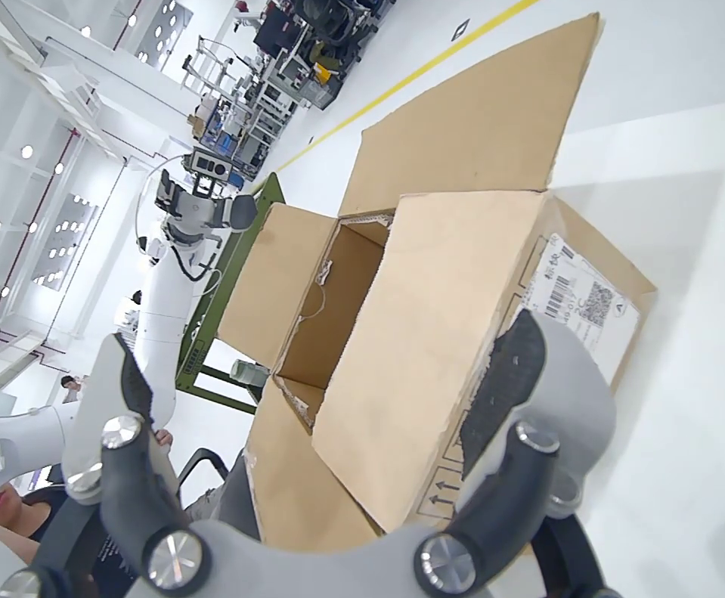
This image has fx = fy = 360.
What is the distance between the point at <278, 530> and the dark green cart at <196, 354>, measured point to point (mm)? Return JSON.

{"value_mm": 787}

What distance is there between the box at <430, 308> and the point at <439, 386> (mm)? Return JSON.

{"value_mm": 57}

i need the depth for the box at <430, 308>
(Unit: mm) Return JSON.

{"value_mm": 258}

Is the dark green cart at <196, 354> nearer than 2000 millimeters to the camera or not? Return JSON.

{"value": true}

